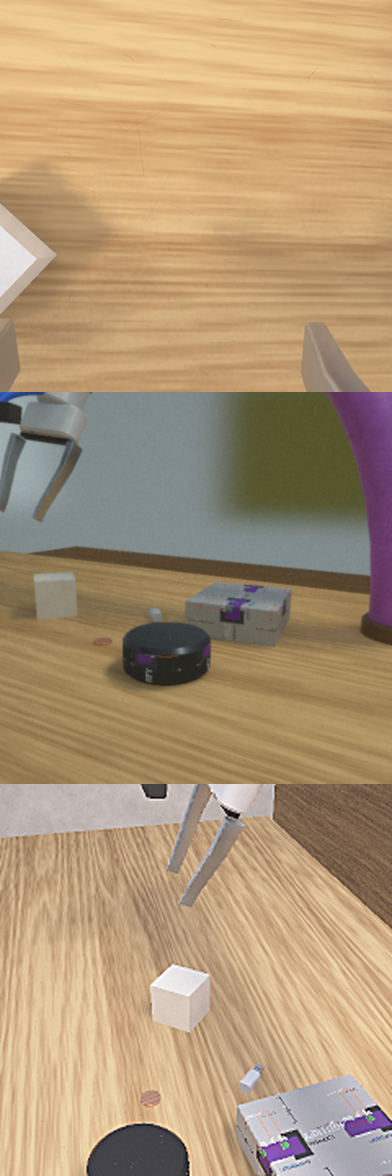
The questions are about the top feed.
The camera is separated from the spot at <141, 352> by 25 centimetres.
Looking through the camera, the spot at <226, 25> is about 27 centimetres away.
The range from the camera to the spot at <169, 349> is 25 centimetres.
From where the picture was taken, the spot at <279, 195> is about 26 centimetres away.
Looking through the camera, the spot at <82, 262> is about 25 centimetres away.
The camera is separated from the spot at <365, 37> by 28 centimetres.
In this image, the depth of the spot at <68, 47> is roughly 26 centimetres.
